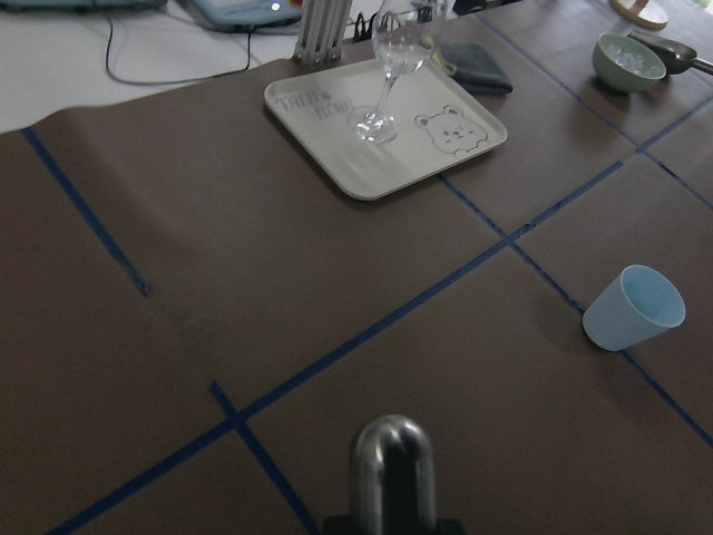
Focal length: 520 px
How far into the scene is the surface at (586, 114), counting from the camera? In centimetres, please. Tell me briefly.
Roughly 88.1 centimeters from the viewpoint.

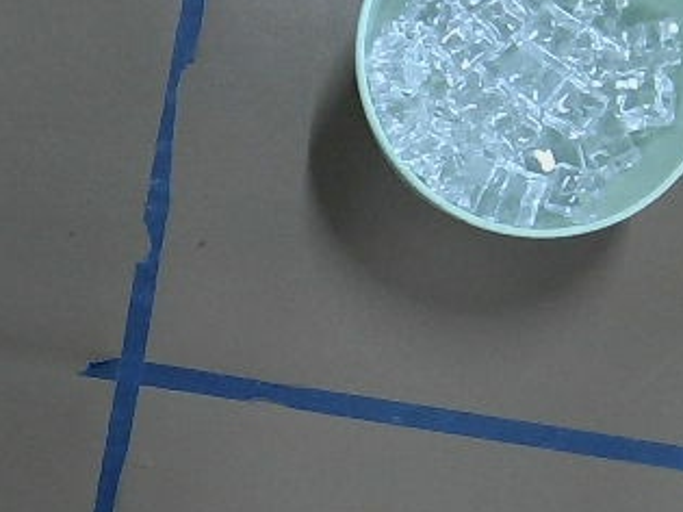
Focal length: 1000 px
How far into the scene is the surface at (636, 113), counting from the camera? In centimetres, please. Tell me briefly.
Roughly 40.8 centimeters from the viewpoint.

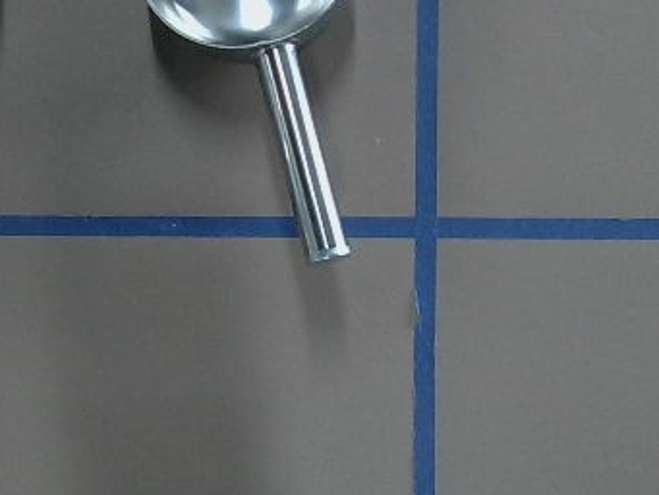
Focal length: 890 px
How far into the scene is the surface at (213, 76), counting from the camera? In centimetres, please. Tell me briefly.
Roughly 42.4 centimeters from the viewpoint.

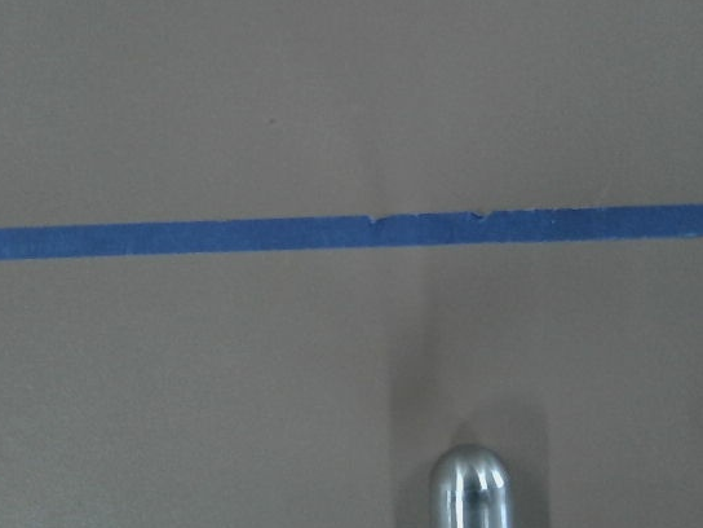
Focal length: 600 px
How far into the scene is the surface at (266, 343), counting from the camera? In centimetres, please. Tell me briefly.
Roughly 18.8 centimeters from the viewpoint.

